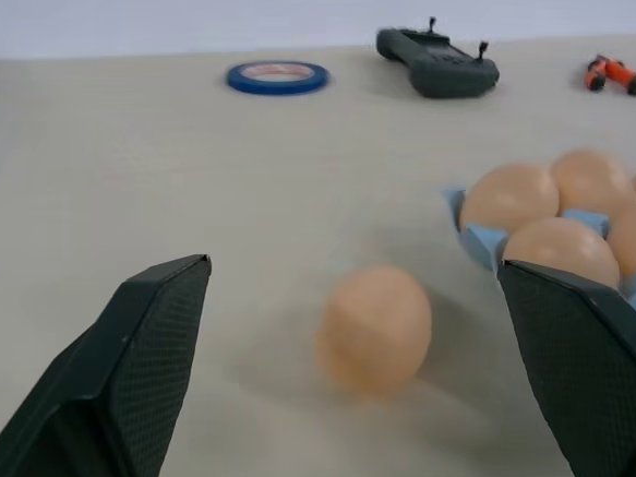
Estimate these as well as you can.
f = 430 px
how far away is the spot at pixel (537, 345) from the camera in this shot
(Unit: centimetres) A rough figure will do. 8 cm.
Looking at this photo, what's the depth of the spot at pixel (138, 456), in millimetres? 64 mm.
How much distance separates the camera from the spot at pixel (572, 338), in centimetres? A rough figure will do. 7 cm.
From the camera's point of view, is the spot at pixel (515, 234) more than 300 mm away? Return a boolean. False
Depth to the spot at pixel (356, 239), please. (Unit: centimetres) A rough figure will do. 22 cm.
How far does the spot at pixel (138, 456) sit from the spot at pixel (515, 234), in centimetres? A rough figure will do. 14 cm.
